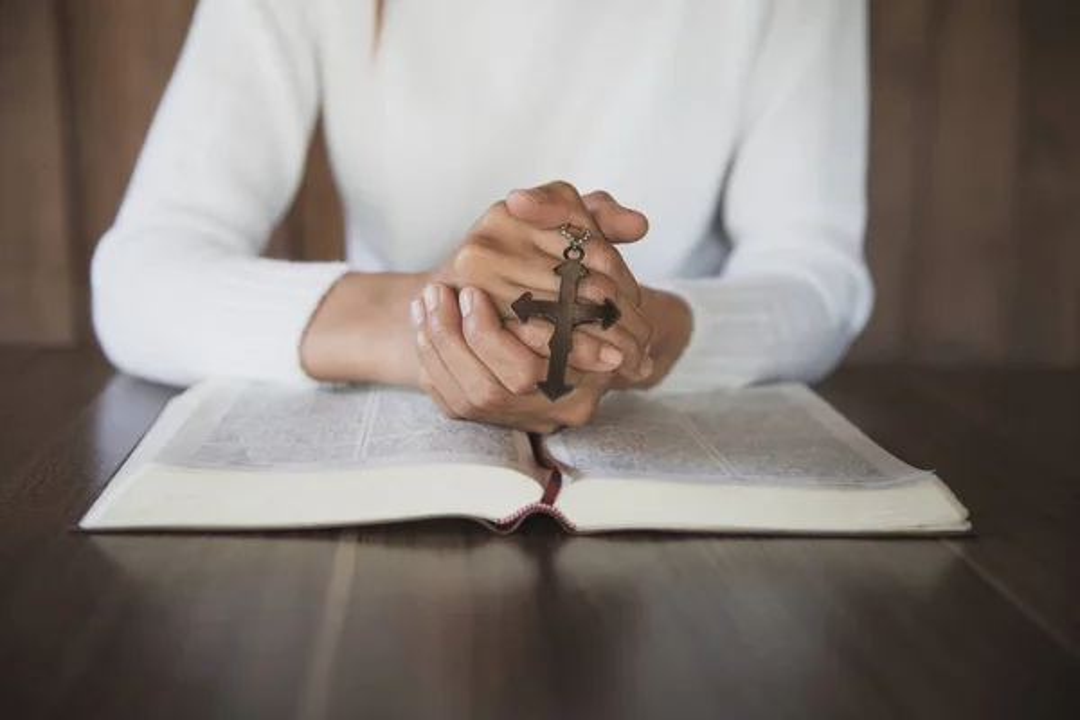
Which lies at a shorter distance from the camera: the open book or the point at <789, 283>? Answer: the open book
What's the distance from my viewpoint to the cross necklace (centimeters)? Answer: 75.3 centimeters
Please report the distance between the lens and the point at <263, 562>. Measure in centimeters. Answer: 65.8 centimeters
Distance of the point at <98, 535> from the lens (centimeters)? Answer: 67.8 centimeters
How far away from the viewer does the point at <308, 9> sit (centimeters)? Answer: 102.7 centimeters
